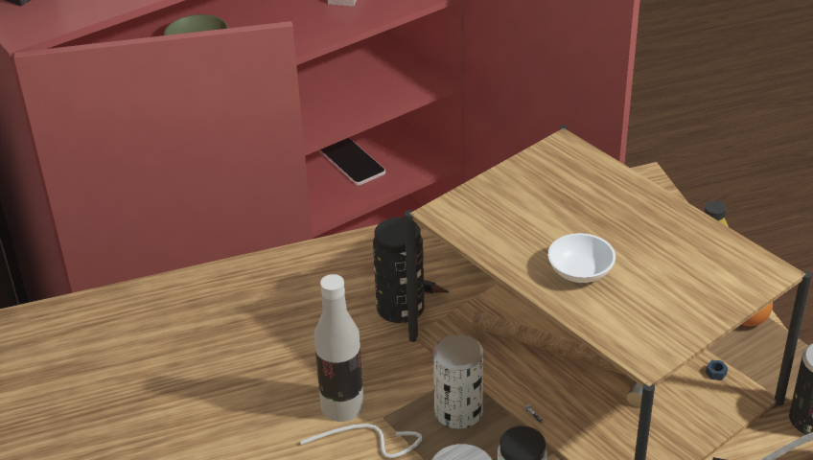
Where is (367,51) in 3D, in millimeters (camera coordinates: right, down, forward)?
(-81, -372, 2835)

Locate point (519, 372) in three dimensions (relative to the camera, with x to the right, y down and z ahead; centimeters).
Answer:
(15.9, 20.1, 192.5)

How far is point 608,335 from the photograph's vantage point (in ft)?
5.416

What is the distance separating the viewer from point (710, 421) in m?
1.844

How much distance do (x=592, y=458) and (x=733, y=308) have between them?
0.284 metres

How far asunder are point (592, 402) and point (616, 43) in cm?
70.6

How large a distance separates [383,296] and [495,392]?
0.224 meters

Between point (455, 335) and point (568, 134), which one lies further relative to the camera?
point (568, 134)

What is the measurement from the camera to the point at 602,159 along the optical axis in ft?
6.309

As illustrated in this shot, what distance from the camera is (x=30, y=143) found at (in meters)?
2.220

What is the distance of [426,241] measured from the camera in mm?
2163

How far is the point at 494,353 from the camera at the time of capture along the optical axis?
76.98 inches

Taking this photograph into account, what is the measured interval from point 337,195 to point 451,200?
3.134 feet

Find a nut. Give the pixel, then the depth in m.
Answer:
(716, 366), 1.915 m

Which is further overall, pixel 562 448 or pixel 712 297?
pixel 562 448

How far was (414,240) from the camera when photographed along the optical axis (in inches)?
73.52

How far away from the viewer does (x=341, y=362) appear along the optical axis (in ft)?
5.906

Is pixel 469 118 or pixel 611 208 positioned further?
pixel 469 118
